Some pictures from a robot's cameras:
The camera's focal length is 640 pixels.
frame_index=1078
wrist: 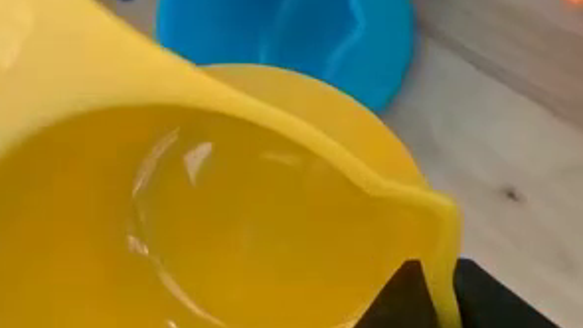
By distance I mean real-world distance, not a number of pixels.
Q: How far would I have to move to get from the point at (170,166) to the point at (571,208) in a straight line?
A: 0.127 m.
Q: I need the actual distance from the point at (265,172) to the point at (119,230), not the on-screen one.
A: 0.032 m.
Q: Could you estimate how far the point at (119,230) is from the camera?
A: 0.134 m.
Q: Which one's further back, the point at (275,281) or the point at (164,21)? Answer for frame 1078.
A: The point at (164,21).
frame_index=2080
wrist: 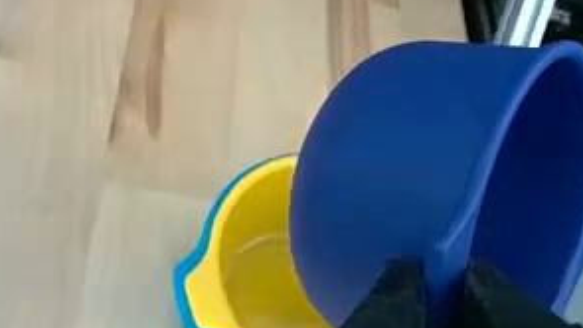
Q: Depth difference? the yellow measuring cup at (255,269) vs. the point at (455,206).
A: 0.140 m.
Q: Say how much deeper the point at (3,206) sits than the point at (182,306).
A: 0.048 m.
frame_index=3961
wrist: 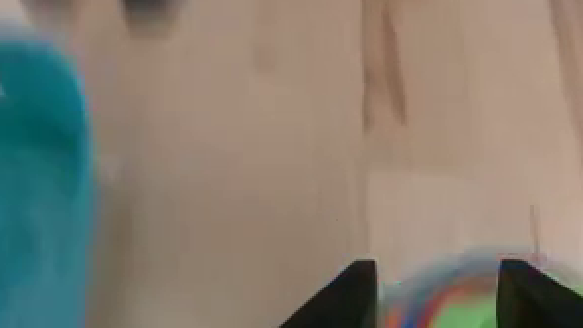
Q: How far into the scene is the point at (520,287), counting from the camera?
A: 0.089 m.
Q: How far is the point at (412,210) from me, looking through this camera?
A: 0.248 m.
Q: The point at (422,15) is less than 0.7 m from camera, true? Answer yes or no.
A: Yes.
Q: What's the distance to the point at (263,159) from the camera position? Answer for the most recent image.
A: 0.255 m.
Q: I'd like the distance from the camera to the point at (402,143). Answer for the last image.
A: 0.262 m.
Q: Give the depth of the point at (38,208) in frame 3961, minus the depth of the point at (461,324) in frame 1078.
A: 0.155 m.
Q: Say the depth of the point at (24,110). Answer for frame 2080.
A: 0.252 m.
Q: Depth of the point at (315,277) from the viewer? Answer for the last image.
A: 0.233 m.
